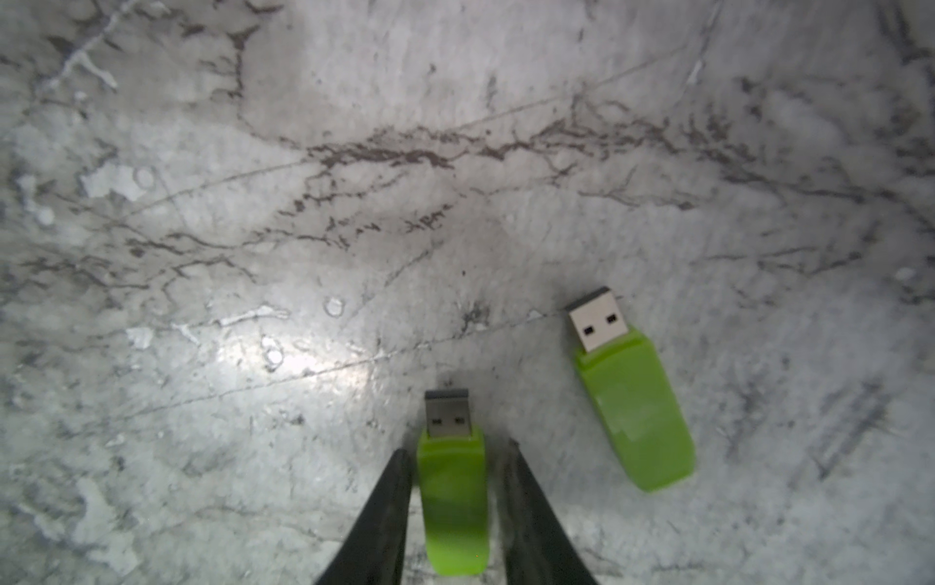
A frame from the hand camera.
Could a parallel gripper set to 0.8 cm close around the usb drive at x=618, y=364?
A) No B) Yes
A
